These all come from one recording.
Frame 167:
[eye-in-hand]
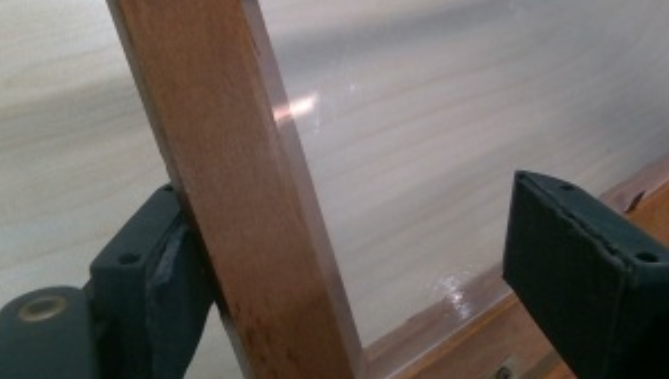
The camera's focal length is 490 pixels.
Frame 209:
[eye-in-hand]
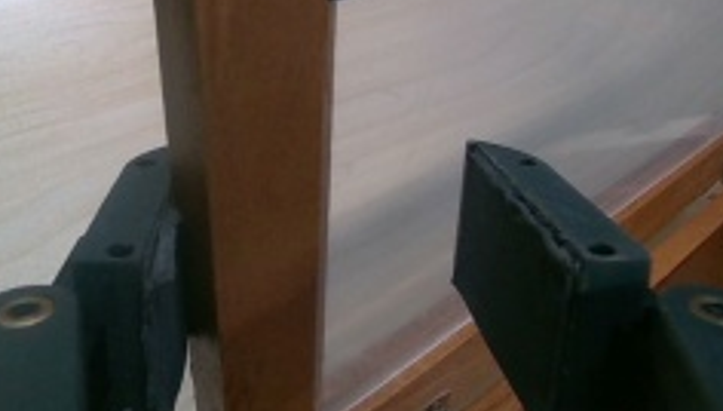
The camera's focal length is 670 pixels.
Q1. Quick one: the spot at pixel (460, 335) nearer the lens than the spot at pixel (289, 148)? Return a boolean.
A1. false

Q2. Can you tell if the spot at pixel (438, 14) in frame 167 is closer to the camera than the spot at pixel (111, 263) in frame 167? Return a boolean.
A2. false

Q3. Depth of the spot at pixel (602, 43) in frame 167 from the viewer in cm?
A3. I'd say 29.4 cm.

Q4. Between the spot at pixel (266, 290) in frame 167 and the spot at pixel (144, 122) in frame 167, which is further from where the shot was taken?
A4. Looks like the spot at pixel (144, 122) in frame 167.

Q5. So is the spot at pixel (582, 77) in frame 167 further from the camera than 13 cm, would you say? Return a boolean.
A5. true

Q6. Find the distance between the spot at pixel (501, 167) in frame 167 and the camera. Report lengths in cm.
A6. About 21.6 cm from the camera.

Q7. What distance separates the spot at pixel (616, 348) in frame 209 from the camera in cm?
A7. Roughly 7.5 cm.

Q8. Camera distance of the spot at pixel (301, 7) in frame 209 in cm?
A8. Roughly 6.8 cm.

